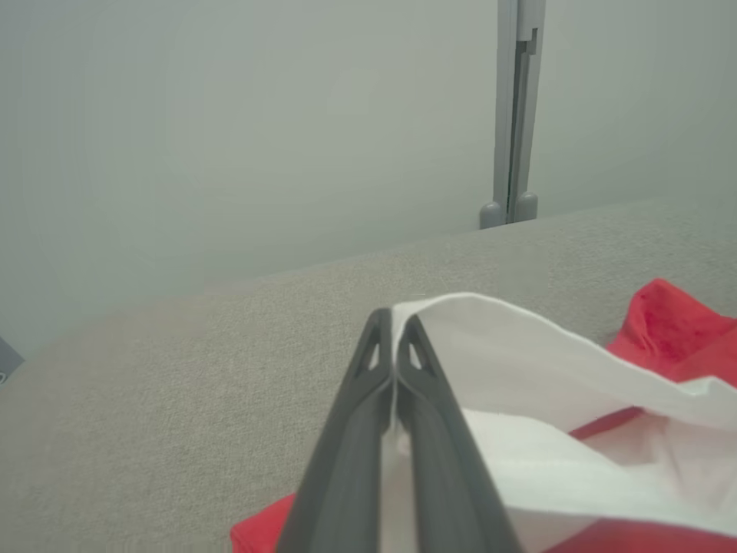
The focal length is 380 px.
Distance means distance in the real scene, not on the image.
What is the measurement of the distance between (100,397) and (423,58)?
1.807ft

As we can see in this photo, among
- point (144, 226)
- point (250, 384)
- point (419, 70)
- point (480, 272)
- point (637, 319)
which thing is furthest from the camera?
point (144, 226)

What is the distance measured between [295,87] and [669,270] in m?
0.507

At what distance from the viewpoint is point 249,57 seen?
0.521 metres

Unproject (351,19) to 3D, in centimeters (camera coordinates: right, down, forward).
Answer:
(-2.1, -34.0, 50.8)

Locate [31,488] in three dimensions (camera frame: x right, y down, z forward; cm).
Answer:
(-20.4, 12.8, 22.7)

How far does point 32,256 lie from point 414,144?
648mm

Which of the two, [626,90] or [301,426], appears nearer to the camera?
[301,426]

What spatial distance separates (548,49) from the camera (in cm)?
55.9

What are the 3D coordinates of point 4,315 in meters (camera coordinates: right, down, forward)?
(-0.654, 0.070, 0.699)

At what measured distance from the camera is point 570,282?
10.89 inches

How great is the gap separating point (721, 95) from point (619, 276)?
2.152ft

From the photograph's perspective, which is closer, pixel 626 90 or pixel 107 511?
pixel 107 511

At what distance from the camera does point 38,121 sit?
0.535 meters

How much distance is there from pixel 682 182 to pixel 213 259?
929 millimetres

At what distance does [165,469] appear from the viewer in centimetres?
21.5

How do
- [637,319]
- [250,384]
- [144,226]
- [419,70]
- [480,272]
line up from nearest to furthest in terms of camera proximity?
[637,319], [250,384], [480,272], [419,70], [144,226]

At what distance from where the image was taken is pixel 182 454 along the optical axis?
0.221 meters

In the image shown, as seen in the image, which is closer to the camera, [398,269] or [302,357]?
[302,357]

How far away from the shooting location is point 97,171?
58.1 cm

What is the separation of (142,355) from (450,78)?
0.531 m

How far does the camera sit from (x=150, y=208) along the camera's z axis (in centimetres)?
62.2

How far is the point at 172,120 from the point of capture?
0.555 metres
